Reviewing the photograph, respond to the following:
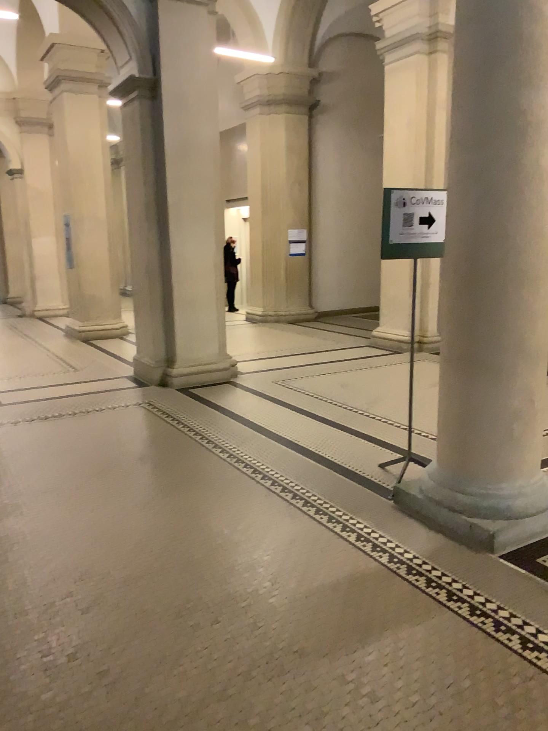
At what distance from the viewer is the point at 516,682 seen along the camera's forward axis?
2113mm

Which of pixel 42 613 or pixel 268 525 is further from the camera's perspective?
pixel 268 525

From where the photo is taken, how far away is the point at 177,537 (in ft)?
10.5

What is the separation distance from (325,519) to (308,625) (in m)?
0.95

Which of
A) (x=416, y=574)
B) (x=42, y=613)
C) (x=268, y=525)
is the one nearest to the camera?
(x=42, y=613)

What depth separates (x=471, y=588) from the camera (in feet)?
8.77

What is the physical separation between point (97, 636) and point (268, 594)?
73cm

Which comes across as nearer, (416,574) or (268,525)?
(416,574)

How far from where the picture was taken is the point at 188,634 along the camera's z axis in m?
2.39

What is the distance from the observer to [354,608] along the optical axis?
2.55 m

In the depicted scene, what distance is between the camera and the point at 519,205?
9.32 feet

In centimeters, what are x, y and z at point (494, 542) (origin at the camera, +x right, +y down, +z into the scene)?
(109, 91, 300)

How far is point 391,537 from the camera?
10.3ft

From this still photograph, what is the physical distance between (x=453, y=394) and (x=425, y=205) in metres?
1.14

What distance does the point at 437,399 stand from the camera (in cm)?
332

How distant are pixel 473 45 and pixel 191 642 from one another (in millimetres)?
2948

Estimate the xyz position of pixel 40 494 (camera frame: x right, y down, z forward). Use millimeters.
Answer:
(-1442, 845, 3756)

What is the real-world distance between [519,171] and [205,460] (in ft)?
8.99

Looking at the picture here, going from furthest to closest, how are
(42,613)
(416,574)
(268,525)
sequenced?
(268,525), (416,574), (42,613)

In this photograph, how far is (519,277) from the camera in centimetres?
291

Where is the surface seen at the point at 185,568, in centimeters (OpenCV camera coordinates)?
(-41, 100, 288)

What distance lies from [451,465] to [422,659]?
4.15ft
